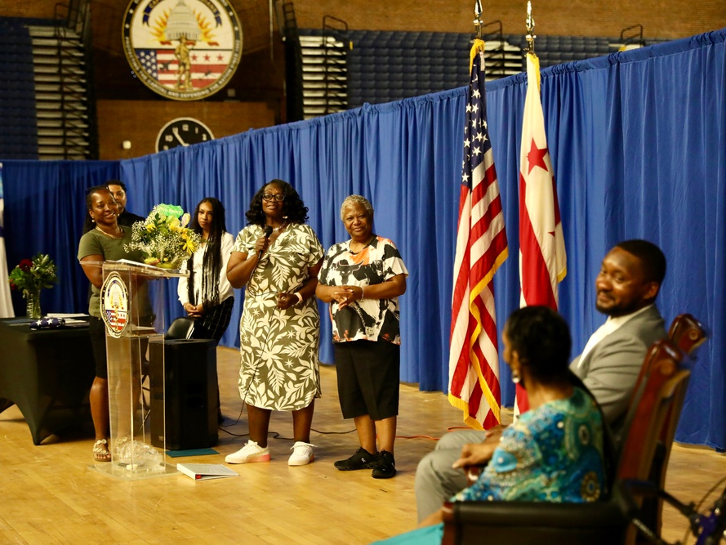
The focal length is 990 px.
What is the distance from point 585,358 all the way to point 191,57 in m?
13.1

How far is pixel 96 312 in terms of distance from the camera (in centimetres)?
557

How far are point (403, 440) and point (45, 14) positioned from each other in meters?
11.2

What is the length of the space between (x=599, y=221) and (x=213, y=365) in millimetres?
2511

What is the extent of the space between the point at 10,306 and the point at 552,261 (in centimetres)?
1051

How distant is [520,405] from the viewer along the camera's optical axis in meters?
4.09

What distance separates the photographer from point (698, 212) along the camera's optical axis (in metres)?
5.39

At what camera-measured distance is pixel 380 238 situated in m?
5.17

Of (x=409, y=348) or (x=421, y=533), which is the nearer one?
(x=421, y=533)

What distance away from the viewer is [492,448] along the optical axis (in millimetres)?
2702

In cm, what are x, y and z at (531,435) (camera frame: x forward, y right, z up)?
(243, 41, -40)

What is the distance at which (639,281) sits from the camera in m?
3.00

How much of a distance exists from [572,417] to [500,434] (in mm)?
556

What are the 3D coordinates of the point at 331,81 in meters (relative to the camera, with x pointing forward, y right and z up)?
(14.88, -0.47, 2.87)

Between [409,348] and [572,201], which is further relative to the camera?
[409,348]

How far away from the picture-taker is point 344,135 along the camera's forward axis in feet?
30.0

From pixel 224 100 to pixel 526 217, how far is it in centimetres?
1124

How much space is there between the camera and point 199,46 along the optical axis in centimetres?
1514

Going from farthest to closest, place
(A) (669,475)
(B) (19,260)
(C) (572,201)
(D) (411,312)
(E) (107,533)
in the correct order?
(B) (19,260) → (D) (411,312) → (C) (572,201) → (A) (669,475) → (E) (107,533)

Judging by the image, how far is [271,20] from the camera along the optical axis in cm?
1525

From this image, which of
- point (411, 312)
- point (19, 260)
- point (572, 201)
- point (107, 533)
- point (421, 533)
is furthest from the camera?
point (19, 260)

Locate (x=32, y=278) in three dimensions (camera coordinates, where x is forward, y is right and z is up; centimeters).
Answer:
(792, -265, -5)

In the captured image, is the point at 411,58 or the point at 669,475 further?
the point at 411,58
